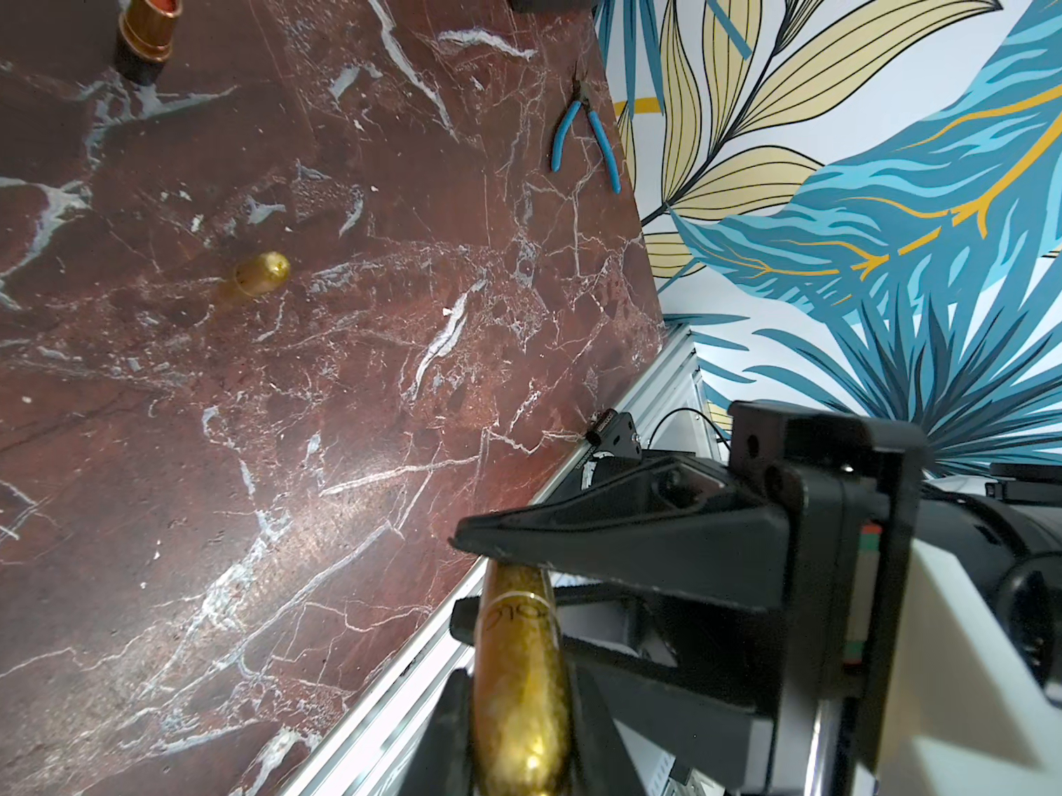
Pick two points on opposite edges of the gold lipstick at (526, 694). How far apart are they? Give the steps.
Actual size ≈ 1.7 cm
Edge pixels: (472, 694), (570, 694)
Size in pixels = 570 - 472 = 98 px
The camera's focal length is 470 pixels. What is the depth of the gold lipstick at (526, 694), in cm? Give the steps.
Depth = focal length * actual size / size in pixels = 470 * 1.7 / 98 = 8.2 cm
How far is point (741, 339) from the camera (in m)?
0.693
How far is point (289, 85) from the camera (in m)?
0.306
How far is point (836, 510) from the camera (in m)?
0.102
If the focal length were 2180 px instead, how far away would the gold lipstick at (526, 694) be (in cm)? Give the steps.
Depth = focal length * actual size / size in pixels = 2180 * 1.7 / 98 = 37.8 cm
